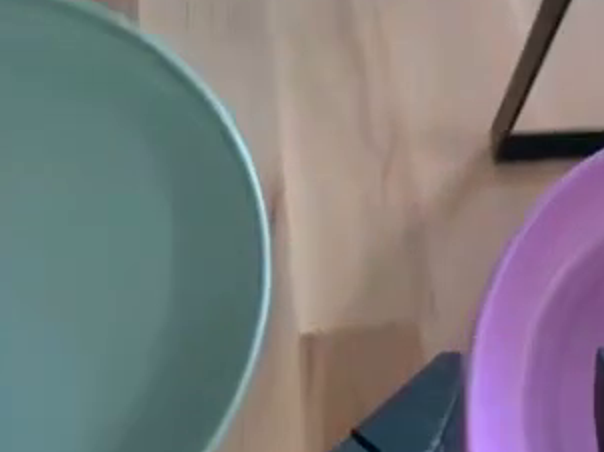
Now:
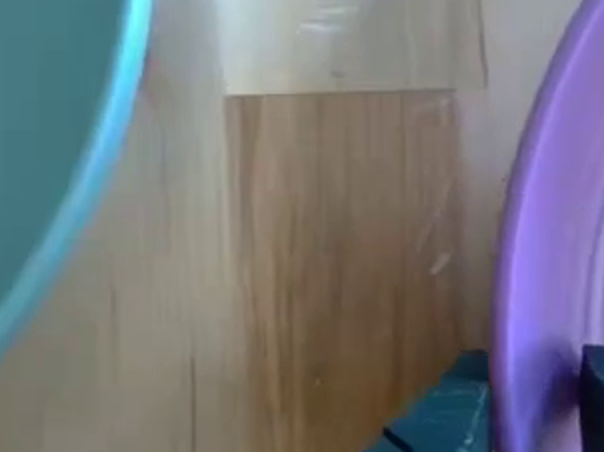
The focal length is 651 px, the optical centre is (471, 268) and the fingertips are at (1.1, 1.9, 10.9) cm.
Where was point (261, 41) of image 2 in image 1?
[316, 304]
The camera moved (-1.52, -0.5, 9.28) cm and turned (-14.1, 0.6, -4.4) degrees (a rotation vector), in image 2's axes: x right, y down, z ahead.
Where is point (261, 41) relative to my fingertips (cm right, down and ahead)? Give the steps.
Same point in image 1: (316, 304)
Lens distortion: small
Corrected for the turn = (316, 304) rotated by (14.1, -0.6, 4.4) degrees = (310, 130)
Parallax in y = 130 - 41 = 89 px
Pixels from centre = 130 - 268 = -138 px
Depth = (focal length × move down - pixels from centre × move ahead) / parallax = (651 × (-0.5) - (-138) × 9.28) / 89 = (-325.5 - (-1280.64)) / 89 = 955.14 / 89 = 10.7 cm
Right of the camera = (x - centre x) × depth / focal length = (261 - 471) × 10.7 / 651 = -3.5 cm
Down from the camera = (y - centre y) × depth / focal length = (41 - 268) × 10.7 / 651 = -3.7 cm
Offset = (right, down, depth) - fingertips = (-3.5, -3.7, 10.7) - (1.1, 1.9, 10.9) = (-4.6, -5.6, -0.2) cm
Would the fingertips close on that exact spot? no
